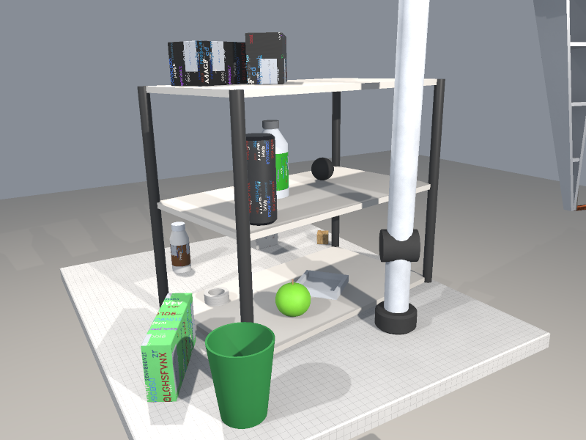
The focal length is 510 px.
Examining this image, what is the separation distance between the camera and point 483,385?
192.9 cm

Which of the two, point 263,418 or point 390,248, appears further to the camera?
point 390,248

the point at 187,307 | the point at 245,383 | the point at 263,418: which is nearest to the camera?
the point at 245,383

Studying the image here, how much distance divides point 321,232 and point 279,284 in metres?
0.306

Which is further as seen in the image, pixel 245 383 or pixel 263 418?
pixel 263 418

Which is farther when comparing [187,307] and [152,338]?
[187,307]

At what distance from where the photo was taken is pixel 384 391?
0.726 m

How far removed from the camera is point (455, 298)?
1.009 meters

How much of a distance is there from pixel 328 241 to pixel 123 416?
758mm

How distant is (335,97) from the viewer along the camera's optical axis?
1.168m

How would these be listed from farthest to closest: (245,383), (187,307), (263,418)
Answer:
(187,307), (263,418), (245,383)

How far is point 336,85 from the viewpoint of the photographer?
79.3 cm

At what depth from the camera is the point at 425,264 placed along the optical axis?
3.521 feet

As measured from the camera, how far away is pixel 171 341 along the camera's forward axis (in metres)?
0.693

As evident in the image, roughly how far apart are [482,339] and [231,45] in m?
0.645

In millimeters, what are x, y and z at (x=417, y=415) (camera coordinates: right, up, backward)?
(432, -676, -1771)

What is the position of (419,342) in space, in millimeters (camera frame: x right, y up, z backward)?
(210, -204, -850)

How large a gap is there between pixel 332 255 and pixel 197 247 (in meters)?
0.354

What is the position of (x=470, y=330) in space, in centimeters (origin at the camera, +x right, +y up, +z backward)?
(30.8, -19.1, -88.7)

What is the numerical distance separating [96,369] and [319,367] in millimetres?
1578

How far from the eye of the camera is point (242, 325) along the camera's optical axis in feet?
2.275

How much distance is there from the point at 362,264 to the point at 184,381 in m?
0.532

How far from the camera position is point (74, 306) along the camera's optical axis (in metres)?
1.040
